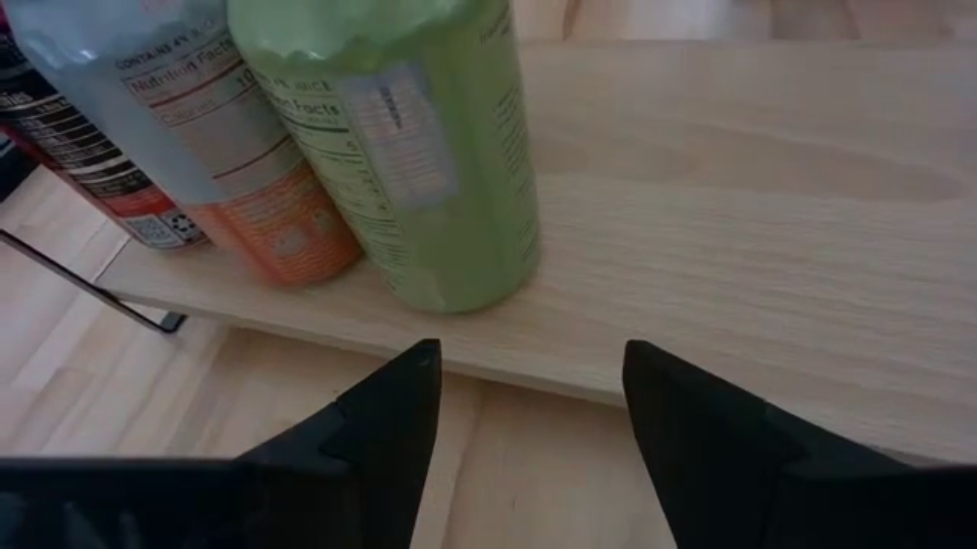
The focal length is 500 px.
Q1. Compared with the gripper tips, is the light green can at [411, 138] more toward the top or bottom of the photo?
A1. top

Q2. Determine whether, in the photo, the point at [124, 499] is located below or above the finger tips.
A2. below

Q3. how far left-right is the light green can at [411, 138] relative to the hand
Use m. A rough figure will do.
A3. left 0.03 meters

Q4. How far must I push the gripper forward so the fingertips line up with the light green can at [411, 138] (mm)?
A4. 26 millimeters

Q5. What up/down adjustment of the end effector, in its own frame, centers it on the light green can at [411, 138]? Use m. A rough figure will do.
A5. up 0.05 meters

